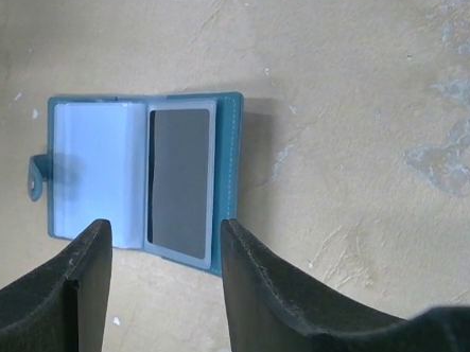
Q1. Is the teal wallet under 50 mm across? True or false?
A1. false

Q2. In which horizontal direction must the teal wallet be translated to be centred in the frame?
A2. right

